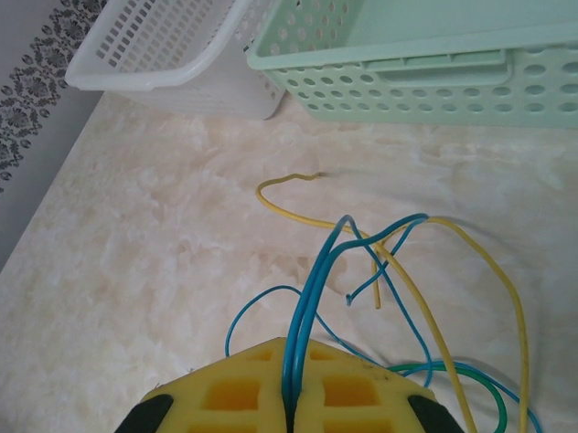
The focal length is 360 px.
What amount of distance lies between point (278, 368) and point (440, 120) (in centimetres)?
21.4

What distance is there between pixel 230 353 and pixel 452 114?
22.1 cm

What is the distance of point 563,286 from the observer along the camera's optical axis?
0.566 ft

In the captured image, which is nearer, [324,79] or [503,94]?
[503,94]

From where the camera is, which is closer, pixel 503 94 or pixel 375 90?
pixel 503 94

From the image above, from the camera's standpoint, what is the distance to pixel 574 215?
182 mm

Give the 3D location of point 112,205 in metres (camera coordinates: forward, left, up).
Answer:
(0.433, 0.213, 0.013)

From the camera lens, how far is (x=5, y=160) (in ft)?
1.844

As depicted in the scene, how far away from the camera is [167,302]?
31.3cm

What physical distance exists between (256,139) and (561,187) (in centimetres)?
23.9

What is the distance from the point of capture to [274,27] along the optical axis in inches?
10.14

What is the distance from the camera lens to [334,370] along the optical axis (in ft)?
0.238

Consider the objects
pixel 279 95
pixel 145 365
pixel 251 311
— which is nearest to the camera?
pixel 251 311

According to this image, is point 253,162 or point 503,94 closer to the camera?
point 503,94

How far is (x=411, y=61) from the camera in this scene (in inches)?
7.21

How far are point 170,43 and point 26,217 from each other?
391 millimetres

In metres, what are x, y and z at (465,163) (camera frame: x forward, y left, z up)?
(0.224, -0.110, 0.033)

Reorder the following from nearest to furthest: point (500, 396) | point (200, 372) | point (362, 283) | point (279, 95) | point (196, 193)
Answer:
point (200, 372), point (500, 396), point (362, 283), point (279, 95), point (196, 193)

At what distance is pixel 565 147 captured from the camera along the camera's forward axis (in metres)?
0.197

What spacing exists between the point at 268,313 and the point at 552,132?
0.686ft

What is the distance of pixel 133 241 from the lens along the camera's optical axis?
1.243ft

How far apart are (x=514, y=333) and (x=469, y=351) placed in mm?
23

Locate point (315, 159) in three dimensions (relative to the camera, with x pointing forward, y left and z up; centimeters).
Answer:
(29.1, -2.1, 4.6)
